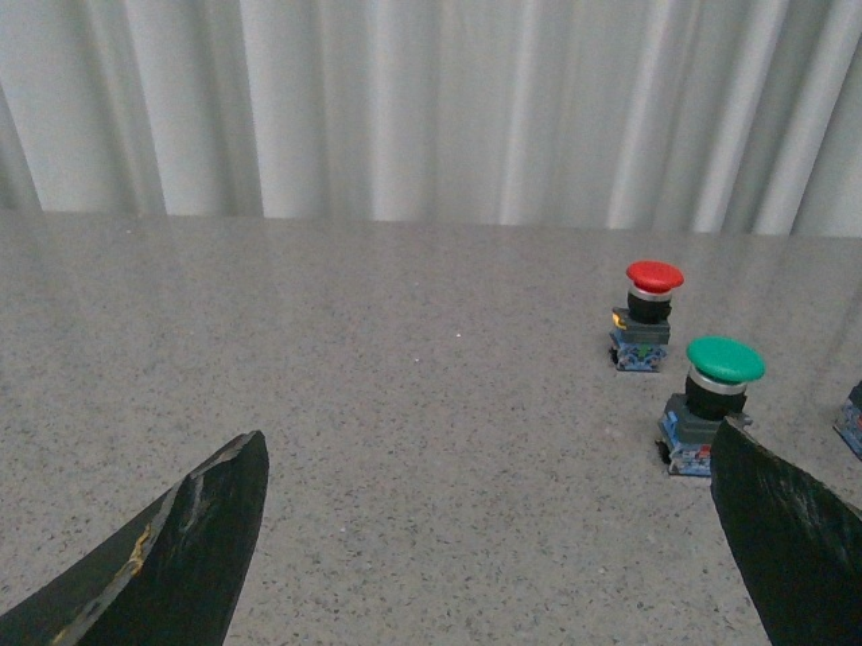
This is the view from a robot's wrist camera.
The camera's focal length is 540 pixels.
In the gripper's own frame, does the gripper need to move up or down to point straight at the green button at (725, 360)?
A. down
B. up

A. down

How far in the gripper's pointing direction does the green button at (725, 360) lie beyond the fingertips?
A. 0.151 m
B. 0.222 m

A. 0.151 m

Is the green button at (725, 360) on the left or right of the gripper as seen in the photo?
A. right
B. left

A. right

